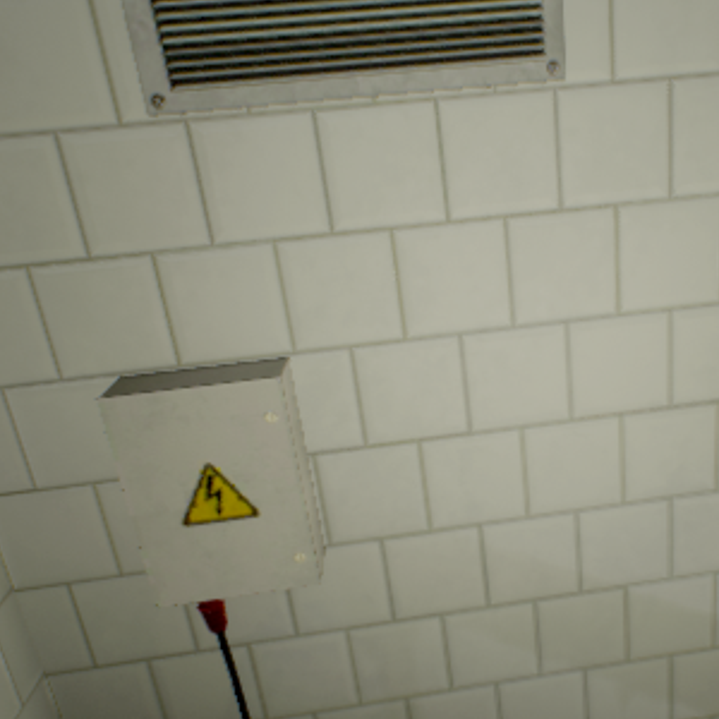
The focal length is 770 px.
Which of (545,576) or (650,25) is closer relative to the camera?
(650,25)

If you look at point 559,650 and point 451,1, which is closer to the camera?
point 451,1

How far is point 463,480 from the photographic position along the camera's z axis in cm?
186

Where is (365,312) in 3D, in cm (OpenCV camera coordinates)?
(3, -10, 175)

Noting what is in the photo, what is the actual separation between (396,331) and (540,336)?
0.33 metres

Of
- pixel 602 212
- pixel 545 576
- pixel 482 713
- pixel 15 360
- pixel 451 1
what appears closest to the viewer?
pixel 451 1

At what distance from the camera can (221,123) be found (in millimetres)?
1658

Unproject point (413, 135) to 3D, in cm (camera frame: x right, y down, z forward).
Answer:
(13, -46, 165)

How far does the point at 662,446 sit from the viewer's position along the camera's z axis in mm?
1819

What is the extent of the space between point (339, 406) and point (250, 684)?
2.68 ft

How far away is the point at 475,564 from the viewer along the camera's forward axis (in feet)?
6.31

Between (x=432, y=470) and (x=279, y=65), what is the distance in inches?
36.9

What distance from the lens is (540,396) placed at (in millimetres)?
1794

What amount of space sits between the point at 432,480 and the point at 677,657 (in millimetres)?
907

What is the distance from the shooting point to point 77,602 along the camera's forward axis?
6.49 ft

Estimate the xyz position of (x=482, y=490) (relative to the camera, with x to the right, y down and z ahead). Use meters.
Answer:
(0.31, 0.33, 1.87)

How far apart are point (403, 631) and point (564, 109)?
134 centimetres

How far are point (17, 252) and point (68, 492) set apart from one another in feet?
1.79

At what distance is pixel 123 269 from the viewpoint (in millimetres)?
1748

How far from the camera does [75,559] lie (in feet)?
6.38

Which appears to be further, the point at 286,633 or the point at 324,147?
the point at 286,633

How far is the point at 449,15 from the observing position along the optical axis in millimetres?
1568

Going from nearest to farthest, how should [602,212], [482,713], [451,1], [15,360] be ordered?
1. [451,1]
2. [602,212]
3. [15,360]
4. [482,713]
